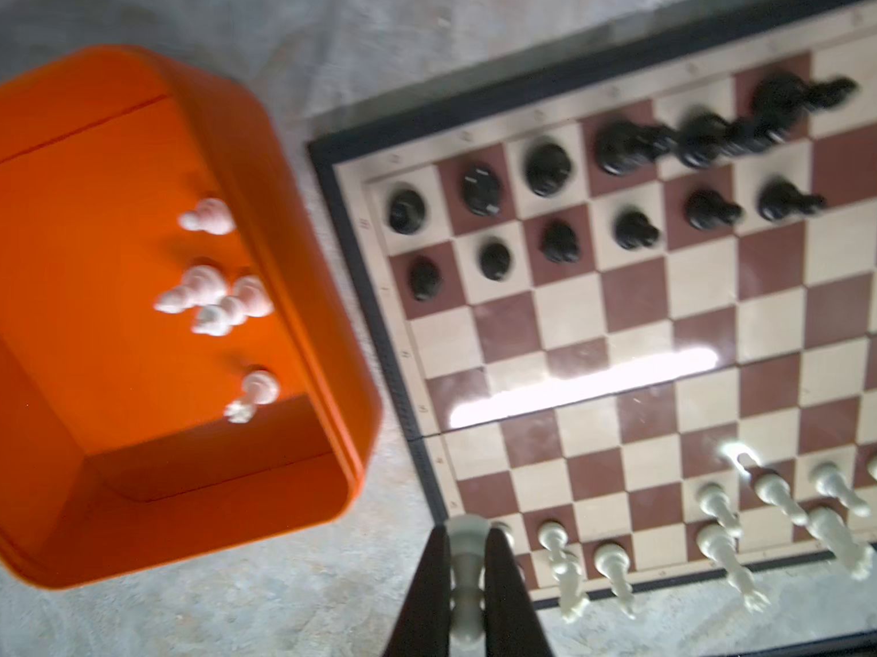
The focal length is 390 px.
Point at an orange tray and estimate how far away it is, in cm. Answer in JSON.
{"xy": [81, 450], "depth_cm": 22.9}
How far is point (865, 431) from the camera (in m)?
0.206
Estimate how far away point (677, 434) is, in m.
0.208
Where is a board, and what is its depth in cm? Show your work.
Location: (601, 383)
Opposite edges: (653, 37), (806, 561)
Apparent span = sqrt((806 - 653)**2 + (561 - 37)**2) = 546 px
Real span ~ 29.0 cm
Distance from the camera = focal length * real span / apparent span = 390 * 29.0 / 546 = 20.7 cm
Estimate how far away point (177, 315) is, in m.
0.198
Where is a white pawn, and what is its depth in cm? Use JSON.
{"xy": [826, 476], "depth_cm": 21.1}
